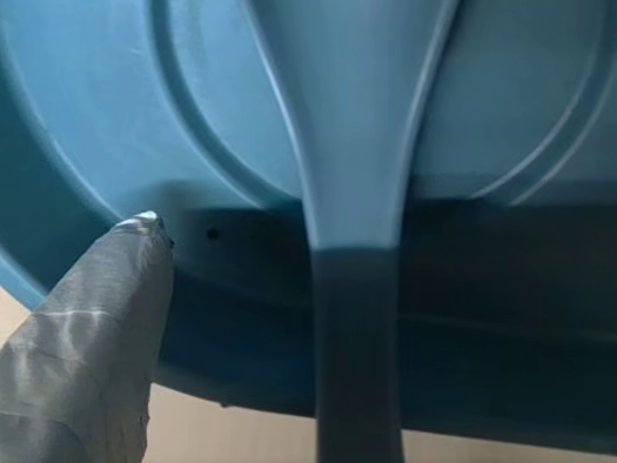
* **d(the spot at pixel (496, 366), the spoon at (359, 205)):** 0.046 m
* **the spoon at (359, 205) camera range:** 0.124 m
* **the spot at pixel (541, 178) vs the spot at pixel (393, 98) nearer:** The spot at pixel (393, 98)
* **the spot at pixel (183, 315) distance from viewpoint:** 0.142 m
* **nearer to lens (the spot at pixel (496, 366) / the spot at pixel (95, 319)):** The spot at pixel (95, 319)
